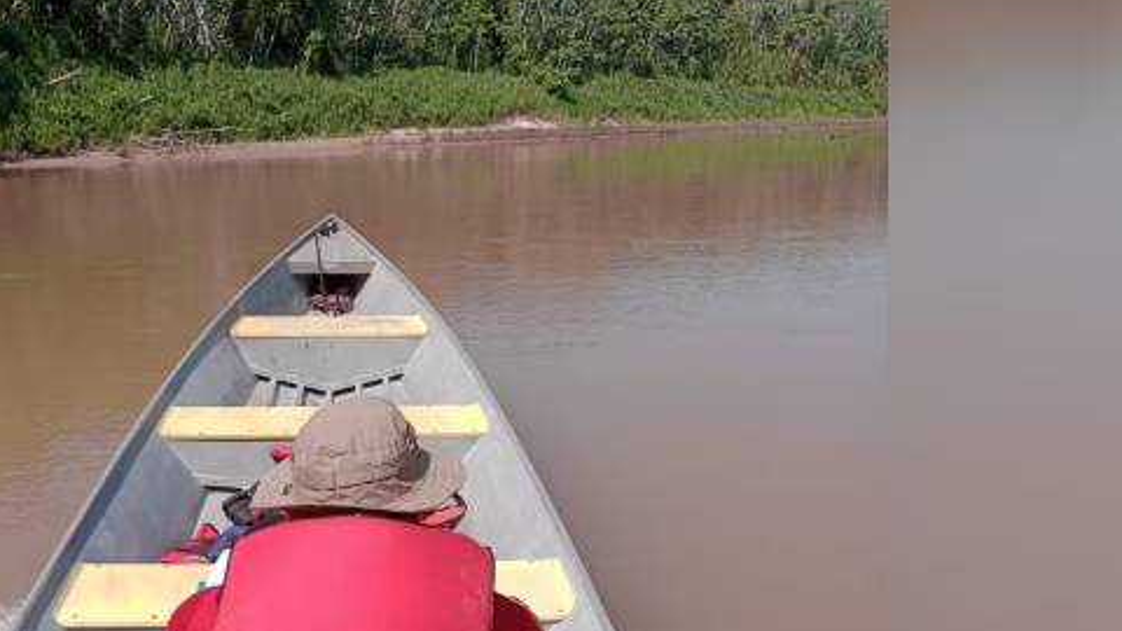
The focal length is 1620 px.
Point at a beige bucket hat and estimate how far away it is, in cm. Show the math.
Position in the image: (361, 463)
Endpoints: (258, 482), (459, 461)
Apparent size = √((459 − 258)² + (482 − 461)²) = 202 px
Physical size ≈ 28.8 cm
Depth = focal length × physical size ÷ apparent size = 1620 × 28.8 ÷ 202 = 231.0 cm
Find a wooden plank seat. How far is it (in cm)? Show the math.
Position in the image: (178, 580)
Endpoints: (61, 594), (571, 590)
Apparent size = √((571 − 61)² + (594 − 590)²) = 510 px
Physical size ≈ 104.5 cm
Depth = focal length × physical size ÷ apparent size = 1620 × 104.5 ÷ 510 = 331.9 cm
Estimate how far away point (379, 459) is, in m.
2.31
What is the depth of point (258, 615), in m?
2.13
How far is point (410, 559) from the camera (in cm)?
216.5
